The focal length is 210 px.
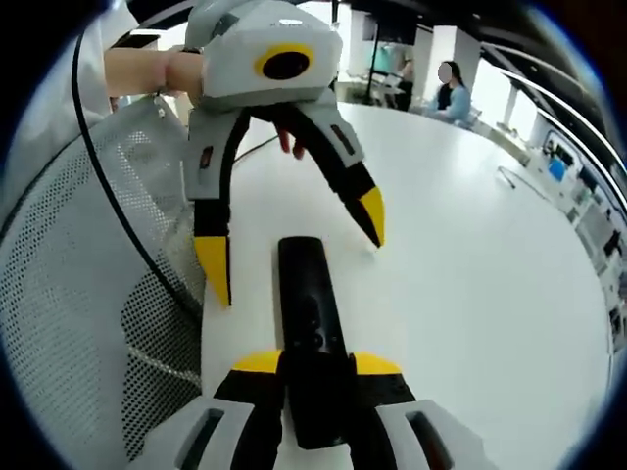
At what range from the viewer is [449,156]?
0.35 meters

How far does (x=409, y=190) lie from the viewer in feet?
0.80

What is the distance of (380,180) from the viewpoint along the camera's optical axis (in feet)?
0.83

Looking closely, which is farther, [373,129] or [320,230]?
[373,129]

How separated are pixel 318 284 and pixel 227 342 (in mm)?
76

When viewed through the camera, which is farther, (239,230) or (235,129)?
(239,230)

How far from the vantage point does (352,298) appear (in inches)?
5.99

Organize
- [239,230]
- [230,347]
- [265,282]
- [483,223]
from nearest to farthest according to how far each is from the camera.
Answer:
[230,347]
[265,282]
[239,230]
[483,223]

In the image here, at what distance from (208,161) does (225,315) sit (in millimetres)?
106

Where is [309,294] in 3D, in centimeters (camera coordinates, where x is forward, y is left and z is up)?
(13.1, 0.4, -2.6)

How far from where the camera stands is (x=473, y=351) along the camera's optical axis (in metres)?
0.12

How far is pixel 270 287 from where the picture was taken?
0.15m

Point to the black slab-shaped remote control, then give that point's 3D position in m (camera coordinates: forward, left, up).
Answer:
[311,332], at (0.116, 0.002, -0.047)

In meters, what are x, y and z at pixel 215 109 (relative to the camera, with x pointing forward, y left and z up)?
(0.090, 0.059, 0.085)

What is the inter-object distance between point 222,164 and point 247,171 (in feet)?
0.54

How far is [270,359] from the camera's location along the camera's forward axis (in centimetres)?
9.3

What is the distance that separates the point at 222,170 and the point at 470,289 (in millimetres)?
226

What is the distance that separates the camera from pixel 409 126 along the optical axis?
45.8 cm
